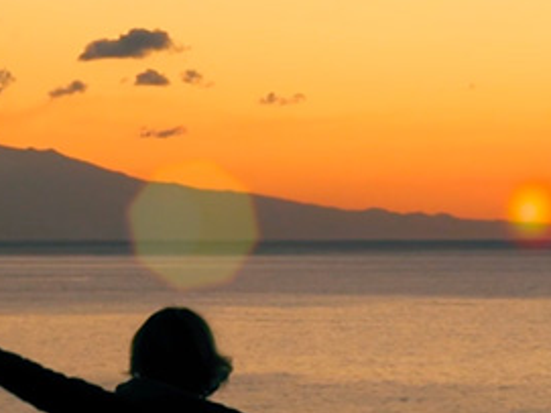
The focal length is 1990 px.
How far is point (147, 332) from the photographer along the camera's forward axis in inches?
297

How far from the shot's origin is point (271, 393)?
7561 cm

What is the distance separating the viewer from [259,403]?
7052cm

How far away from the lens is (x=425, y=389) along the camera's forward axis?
256 ft

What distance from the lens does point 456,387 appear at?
79.6 meters
